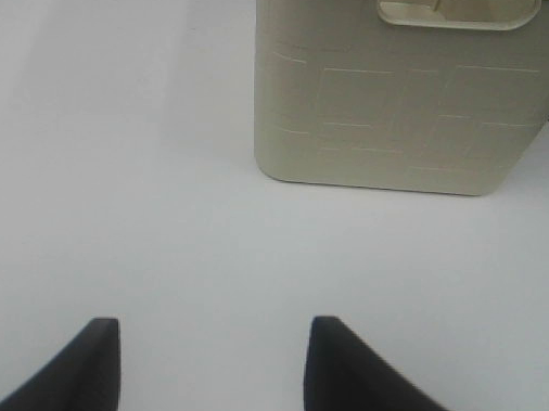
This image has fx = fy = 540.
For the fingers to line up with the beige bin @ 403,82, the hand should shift 125mm right.
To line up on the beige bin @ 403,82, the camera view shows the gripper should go up.
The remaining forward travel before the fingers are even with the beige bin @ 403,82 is 248mm.
